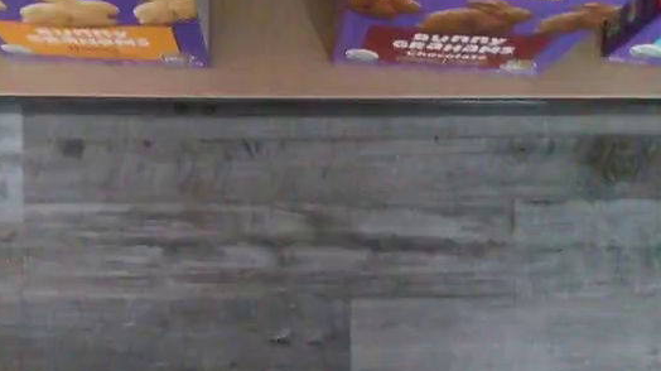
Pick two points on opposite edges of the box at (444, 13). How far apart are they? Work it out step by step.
True span ≈ 14.0 cm
Edges: (342, 13), (614, 13)
Span in pixels = 614 - 342 = 272 px
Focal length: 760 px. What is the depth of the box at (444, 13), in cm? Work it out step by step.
Depth = focal length * true span / span in pixels = 760 * 14.0 / 272 = 39.1 cm
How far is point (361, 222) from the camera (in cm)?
58.0
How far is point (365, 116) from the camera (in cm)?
58.3
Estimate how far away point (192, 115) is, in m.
0.582
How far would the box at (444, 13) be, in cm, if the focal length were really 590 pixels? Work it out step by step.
Depth = focal length * true span / span in pixels = 590 * 14.0 / 272 = 30.4 cm
